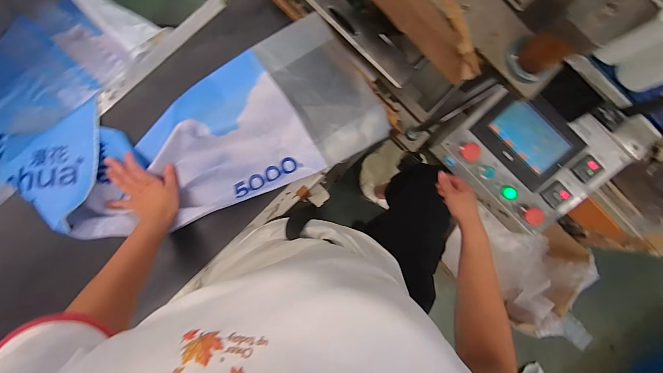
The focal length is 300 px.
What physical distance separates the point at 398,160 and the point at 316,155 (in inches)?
28.56

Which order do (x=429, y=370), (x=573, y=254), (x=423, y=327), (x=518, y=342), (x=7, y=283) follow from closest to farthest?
1. (x=429, y=370)
2. (x=423, y=327)
3. (x=7, y=283)
4. (x=573, y=254)
5. (x=518, y=342)

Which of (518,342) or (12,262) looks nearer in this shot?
(12,262)

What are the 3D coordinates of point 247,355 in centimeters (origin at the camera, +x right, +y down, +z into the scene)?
(-5.4, 10.8, 19.4)

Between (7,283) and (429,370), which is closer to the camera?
(429,370)

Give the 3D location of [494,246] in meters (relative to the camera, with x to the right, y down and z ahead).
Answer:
(0.717, 0.266, 1.338)

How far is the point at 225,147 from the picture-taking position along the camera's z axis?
0.59 metres

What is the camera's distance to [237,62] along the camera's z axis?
0.61 meters

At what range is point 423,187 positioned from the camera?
29.80 inches

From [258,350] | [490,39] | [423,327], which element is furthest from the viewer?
[490,39]

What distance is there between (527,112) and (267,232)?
0.61 metres

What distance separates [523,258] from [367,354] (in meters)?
1.29

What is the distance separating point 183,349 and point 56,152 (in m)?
0.59

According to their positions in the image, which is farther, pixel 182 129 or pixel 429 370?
pixel 182 129

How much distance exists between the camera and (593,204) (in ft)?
2.95

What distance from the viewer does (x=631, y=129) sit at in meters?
0.67

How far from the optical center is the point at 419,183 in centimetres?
76.6

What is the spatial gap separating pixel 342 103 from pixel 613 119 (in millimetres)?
589

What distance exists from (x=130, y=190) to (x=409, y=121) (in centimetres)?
63.3

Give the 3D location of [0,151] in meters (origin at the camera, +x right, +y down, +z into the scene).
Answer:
(-0.762, -0.080, 0.701)

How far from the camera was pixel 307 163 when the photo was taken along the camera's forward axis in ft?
2.01

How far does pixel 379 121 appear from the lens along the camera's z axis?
2.044ft

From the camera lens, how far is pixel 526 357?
1694 millimetres
